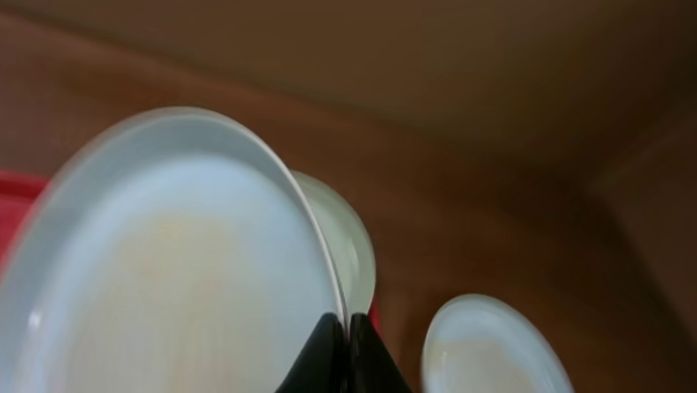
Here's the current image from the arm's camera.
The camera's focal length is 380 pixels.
depth of the spot at pixel (598, 224) relative to the spot at pixel (312, 342), how much more
Answer in cm. Tell me briefly.
Depth difference is 62.5 centimetres.
the depth at the spot at pixel (583, 234), in cm? Tell me briefly.
The spot at pixel (583, 234) sits about 65.7 centimetres away.
What distance is the spot at pixel (369, 145) from the camera at, in cm? Tell me briefly.
The spot at pixel (369, 145) sits about 55.5 centimetres away.
